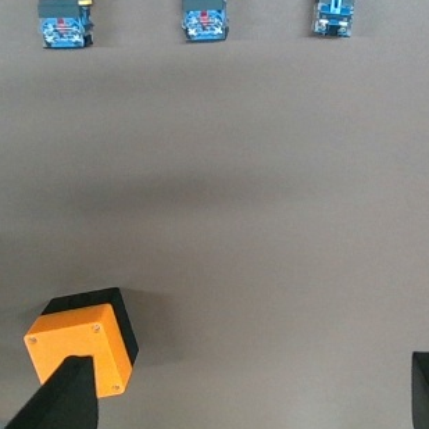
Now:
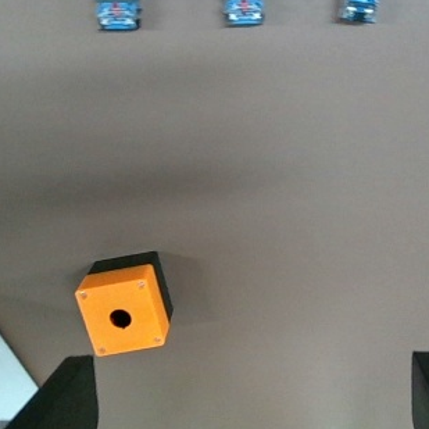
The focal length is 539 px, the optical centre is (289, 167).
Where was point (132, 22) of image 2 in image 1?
[80, 40]
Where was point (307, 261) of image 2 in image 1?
[283, 296]
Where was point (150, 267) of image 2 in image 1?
[109, 306]
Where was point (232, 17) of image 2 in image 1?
[191, 32]
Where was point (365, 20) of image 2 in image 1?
[340, 33]
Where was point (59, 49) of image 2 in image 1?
[2, 69]
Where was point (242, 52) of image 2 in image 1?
[205, 69]
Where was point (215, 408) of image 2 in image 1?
out of view
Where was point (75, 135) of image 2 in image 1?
[24, 163]
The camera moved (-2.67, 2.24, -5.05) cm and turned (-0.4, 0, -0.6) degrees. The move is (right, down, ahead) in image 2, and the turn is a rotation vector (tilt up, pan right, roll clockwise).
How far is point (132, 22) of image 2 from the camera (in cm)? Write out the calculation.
Match in image 1: (80, 40)
Lens distortion: small
Without the rotation = (80, 40) rotated by (0.4, 0, 0.6) degrees = (81, 34)
Parallax in x = 81 - 132 = -51 px
Pixels from centre = 81 - 289 = -208 px
Depth = (focal length * move right - pixels from centre * move ahead) / parallax = (539 * (-2.67) - (-208) * (-5.05)) / (-51) = (-1439.13 - 1050.4) / (-51) = -2489.53 / (-51) = 48.8 cm
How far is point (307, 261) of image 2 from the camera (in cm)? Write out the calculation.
Match in image 1: (283, 296)
Lens distortion: small
Without the rotation = (283, 296) rotated by (0.4, 0, 0.6) degrees = (282, 292)
Parallax in y = 292 - 261 = 31 px
Pixels from centre = 292 - 167 = 125 px
Depth = (focal length * move down - pixels from centre * move ahead) / parallax = (539 * 2.24 - 125 * (-5.05)) / 31 = (1207.36 - (-631.25)) / 31 = 1838.61 / 31 = 59.3 cm
